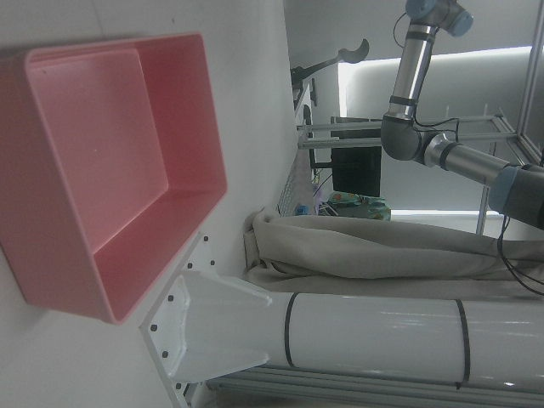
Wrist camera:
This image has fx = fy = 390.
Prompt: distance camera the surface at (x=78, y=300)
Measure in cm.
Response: 35.4 cm.

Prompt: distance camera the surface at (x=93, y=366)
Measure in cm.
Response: 47.1 cm.

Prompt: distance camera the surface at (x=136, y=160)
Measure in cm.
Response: 55.8 cm.

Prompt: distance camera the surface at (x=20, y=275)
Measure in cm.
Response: 36.5 cm.

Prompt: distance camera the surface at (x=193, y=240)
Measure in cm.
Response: 73.3 cm.

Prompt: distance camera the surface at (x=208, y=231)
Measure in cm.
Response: 80.8 cm.

